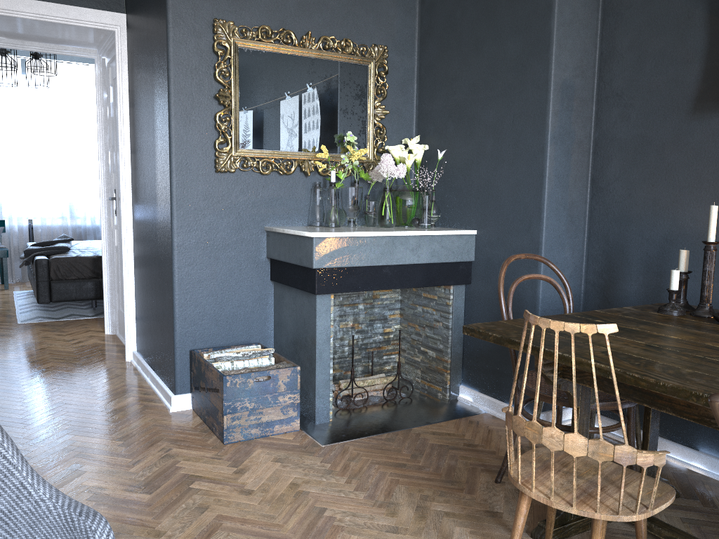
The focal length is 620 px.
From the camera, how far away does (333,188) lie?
11.2 ft

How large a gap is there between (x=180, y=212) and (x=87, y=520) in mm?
2302

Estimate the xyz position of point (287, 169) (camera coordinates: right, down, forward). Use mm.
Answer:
(-402, -614, 3474)

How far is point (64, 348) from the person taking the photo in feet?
15.1

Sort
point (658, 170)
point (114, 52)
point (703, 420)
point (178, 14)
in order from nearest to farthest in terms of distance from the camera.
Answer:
point (703, 420) < point (658, 170) < point (178, 14) < point (114, 52)

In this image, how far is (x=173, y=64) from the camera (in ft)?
10.2

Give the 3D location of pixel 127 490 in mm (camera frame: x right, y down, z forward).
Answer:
(-895, 816, 2401)

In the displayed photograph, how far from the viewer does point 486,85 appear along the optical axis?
10.8 feet

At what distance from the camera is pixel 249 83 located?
329 centimetres

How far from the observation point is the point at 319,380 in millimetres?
3103

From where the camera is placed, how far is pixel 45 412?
128 inches

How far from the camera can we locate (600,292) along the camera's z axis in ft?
10.1

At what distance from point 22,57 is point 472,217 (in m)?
6.77

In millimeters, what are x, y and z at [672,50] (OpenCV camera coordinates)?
(1355, -994, 2697)

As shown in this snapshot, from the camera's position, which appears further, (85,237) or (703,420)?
(85,237)

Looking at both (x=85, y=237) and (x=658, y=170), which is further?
(x=85, y=237)

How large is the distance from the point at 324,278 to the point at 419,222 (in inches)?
31.6

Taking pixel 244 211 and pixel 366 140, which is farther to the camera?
pixel 366 140

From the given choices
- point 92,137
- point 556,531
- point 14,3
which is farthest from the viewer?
point 92,137

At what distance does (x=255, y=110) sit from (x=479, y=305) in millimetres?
1606

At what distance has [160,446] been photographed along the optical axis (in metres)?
2.83

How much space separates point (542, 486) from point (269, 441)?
1.54 m

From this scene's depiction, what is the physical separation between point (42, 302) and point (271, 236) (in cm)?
320
